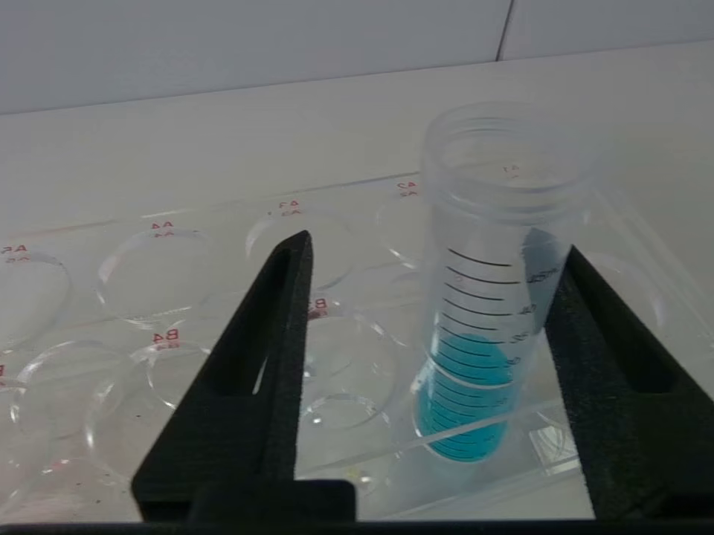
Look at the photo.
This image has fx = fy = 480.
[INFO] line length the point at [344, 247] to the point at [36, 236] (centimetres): 14.7
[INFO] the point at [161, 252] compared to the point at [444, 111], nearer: point at [161, 252]
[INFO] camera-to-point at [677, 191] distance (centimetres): 26.5
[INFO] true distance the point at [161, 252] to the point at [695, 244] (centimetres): 26.9
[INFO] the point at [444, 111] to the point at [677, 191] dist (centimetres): 14.5
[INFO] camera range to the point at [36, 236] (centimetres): 23.5
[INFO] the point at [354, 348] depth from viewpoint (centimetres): 19.8
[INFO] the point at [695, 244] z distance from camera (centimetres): 24.0
